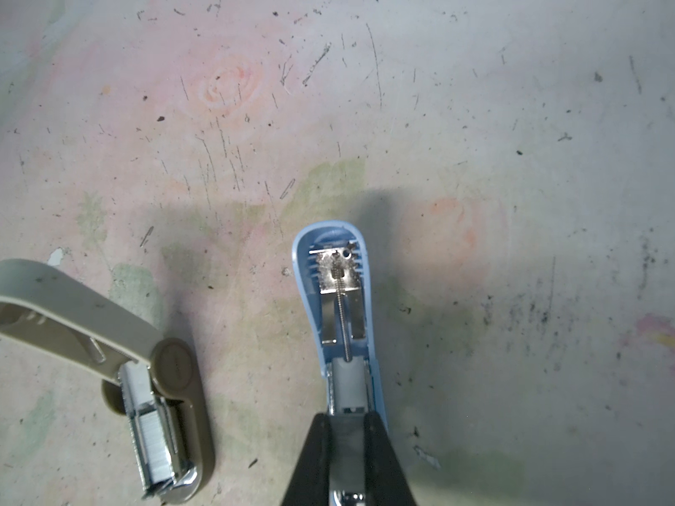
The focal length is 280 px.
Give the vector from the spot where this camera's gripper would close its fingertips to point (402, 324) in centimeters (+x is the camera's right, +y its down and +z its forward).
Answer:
(2.9, -2.3, 3.5)

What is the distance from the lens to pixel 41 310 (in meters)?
0.09

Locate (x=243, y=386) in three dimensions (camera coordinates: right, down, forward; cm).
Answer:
(-4.5, 6.1, 13.7)

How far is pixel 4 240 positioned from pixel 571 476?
1.061 feet

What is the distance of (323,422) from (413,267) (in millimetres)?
74

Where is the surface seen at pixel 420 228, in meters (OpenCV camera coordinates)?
(0.040, -0.010, 0.135)

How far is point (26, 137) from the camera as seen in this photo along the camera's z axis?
20.0 cm

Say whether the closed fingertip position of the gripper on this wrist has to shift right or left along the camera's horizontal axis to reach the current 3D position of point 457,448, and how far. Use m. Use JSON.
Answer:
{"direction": "right", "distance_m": 0.048}

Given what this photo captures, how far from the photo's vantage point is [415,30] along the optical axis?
15.8 cm

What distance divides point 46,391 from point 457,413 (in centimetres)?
21.5

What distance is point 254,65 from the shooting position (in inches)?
6.87

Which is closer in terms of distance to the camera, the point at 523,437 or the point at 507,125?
the point at 523,437

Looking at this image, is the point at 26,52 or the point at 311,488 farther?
the point at 26,52

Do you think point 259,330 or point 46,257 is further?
point 46,257

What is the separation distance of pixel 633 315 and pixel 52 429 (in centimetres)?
28.3

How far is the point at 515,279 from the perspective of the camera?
0.12 m

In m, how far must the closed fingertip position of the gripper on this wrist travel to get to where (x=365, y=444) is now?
0.01

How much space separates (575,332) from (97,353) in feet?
0.66

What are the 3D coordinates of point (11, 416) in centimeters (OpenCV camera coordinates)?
(-18.2, 8.5, 15.9)

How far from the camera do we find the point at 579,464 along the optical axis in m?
0.10

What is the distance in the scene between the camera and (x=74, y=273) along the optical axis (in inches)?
6.69

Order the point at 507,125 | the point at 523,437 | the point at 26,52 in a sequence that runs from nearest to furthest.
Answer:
the point at 523,437, the point at 507,125, the point at 26,52

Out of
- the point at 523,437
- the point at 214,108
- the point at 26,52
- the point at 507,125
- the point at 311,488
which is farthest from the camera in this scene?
the point at 26,52

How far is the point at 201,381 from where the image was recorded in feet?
0.46

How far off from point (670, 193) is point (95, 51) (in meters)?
0.33

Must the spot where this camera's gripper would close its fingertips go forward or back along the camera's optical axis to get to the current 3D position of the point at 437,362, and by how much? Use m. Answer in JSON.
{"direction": "forward", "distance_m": 0.029}

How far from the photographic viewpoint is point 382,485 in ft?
0.21
